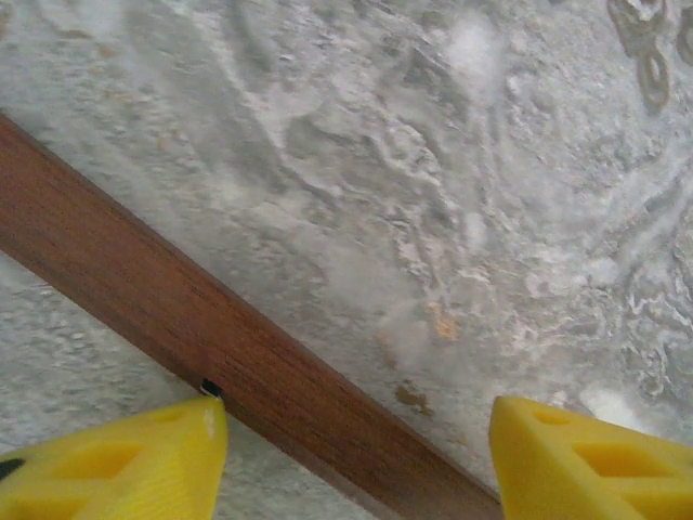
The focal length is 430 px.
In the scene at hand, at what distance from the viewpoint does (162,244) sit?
92 mm

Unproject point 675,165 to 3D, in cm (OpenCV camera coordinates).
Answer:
(9.5, -2.8, 12.4)

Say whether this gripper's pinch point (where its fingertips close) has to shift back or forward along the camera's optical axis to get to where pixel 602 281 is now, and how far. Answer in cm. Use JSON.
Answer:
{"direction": "forward", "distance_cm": 2.5}

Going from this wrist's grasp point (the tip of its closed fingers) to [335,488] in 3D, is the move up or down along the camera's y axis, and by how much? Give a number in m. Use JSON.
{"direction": "down", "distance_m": 0.020}

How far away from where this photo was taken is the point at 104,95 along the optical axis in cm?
9.4

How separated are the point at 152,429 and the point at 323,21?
0.10m

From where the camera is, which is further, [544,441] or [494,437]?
[494,437]

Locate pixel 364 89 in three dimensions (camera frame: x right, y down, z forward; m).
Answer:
(0.003, -0.043, 0.105)

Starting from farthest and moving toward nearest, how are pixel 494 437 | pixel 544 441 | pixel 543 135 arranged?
1. pixel 543 135
2. pixel 494 437
3. pixel 544 441

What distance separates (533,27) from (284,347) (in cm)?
10.7

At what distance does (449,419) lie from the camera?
0.355ft

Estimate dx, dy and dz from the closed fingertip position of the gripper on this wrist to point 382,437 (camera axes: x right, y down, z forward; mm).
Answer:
(6, 7, 7)

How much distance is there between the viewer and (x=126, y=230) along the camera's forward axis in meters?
0.09

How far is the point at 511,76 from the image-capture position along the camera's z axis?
11.4 cm

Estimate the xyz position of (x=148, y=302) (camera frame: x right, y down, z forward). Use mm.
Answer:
(-43, 9, 89)

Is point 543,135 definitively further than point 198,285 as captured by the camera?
Yes

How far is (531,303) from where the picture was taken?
11.3cm

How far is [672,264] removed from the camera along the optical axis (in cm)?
12.3

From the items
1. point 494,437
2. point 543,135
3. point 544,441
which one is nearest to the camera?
point 544,441

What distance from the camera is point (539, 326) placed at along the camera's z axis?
114mm

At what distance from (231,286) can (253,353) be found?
0.054 ft

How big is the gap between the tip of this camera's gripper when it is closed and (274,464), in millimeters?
24

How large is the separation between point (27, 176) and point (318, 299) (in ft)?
0.22

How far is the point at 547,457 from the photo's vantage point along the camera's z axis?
0.07m

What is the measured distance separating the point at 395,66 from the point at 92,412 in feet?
0.35

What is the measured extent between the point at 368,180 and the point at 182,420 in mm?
67

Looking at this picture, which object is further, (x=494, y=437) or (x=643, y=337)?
(x=643, y=337)
